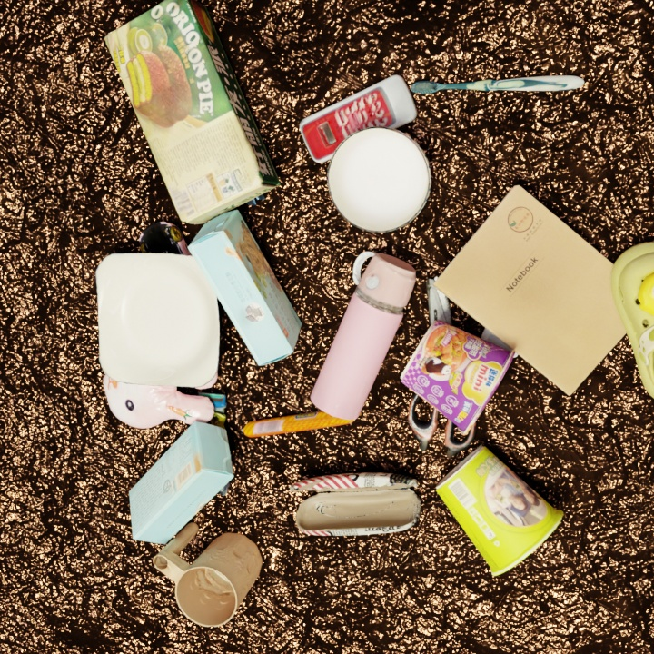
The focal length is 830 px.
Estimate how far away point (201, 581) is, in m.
1.053
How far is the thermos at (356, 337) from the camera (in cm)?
100.3
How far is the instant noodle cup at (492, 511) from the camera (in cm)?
99.2
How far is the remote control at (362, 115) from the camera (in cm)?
96.6
